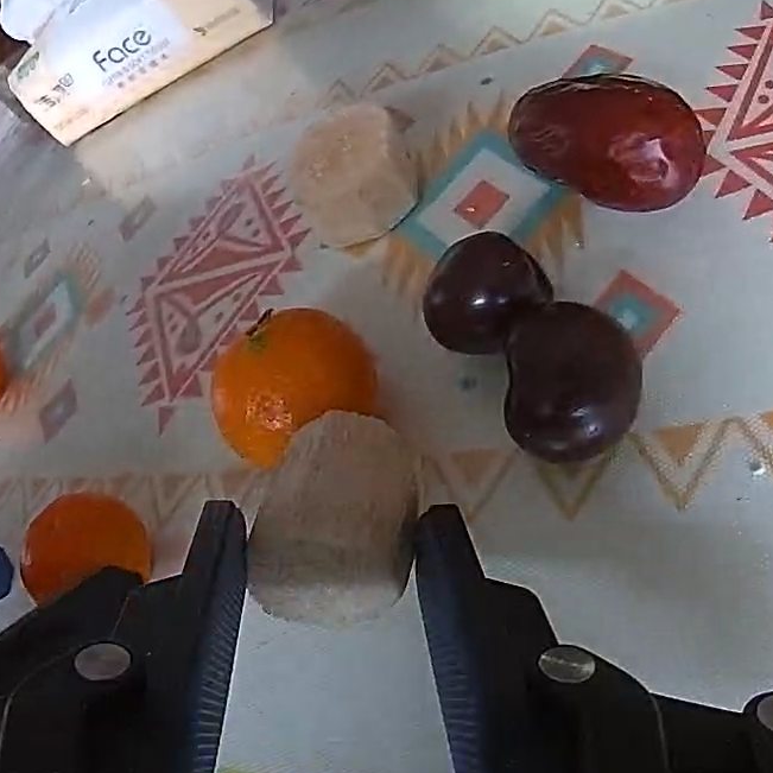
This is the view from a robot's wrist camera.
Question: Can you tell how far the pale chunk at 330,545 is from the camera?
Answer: 11.2 cm

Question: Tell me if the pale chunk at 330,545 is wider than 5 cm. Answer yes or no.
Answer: No

